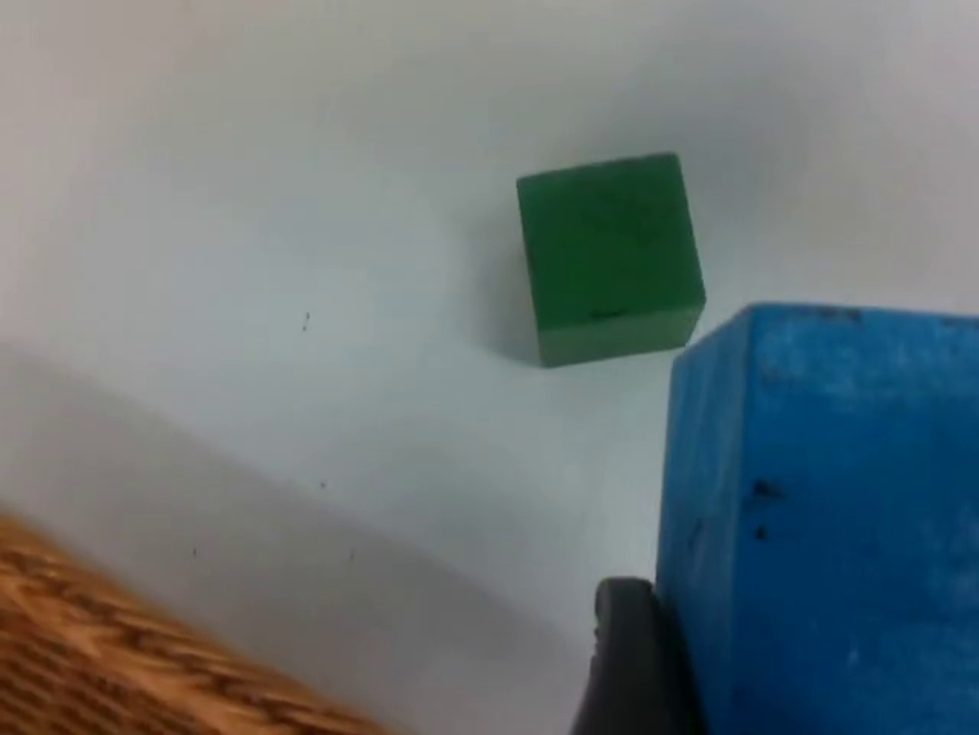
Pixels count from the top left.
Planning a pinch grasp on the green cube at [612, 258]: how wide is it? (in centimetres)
A gripper closing on the green cube at [612, 258] needs an opening of about 4.9 centimeters.
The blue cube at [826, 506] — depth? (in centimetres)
The blue cube at [826, 506] sits 8.1 centimeters from the camera.
